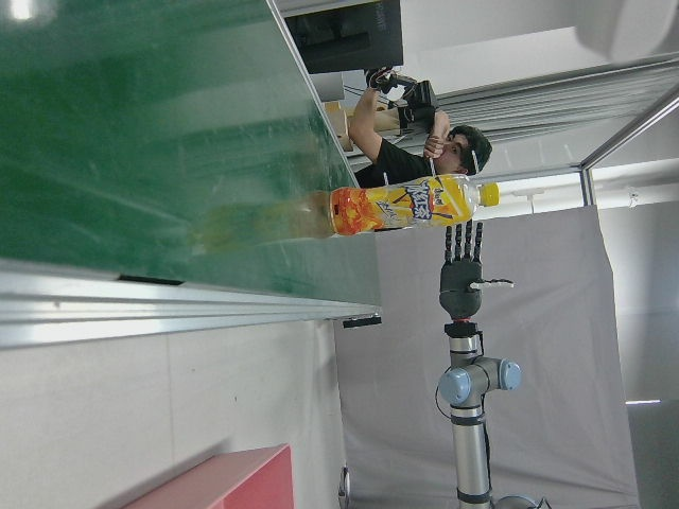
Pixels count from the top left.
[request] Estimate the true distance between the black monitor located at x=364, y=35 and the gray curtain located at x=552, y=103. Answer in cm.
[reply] 192.0
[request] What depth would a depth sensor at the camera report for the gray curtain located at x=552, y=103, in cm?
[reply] 271.7
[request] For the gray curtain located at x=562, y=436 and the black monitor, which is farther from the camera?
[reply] gray curtain
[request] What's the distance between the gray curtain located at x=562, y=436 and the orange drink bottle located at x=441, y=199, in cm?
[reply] 128.3
